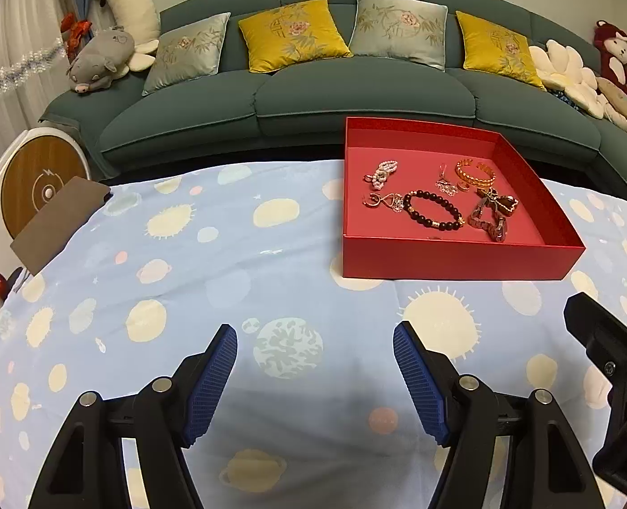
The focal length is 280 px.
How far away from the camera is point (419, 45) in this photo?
2.750ft

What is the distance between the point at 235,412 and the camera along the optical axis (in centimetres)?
16.3

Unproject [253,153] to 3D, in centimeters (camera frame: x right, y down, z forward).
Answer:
(-23.1, -39.2, 100.8)

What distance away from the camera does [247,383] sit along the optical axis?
0.178m

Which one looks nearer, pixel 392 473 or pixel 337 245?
pixel 392 473

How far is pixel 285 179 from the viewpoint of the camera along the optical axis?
34.2 centimetres

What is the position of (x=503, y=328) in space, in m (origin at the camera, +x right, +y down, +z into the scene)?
(0.155, 0.060, 0.183)

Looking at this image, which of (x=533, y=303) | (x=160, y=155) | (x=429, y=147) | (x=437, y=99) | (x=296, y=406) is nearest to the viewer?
(x=296, y=406)

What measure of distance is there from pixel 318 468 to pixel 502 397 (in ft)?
0.411

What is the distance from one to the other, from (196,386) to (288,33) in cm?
122.9

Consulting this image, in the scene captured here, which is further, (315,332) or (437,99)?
(437,99)

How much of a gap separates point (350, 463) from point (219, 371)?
112 mm

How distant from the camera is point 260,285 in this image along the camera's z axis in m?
0.235

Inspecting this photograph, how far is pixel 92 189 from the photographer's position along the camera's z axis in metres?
0.370

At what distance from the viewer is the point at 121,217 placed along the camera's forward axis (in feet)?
1.059

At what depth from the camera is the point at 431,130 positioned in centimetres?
34.2

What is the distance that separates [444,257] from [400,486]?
0.168 m

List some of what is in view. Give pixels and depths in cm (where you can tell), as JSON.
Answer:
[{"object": "brown card", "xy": [62, 222]}, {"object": "gold bangle", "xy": [475, 171]}, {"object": "dark bead bracelet", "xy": [433, 211]}, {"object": "wristwatch", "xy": [492, 222]}, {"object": "shallow red box", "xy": [459, 262], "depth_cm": 20.1}]
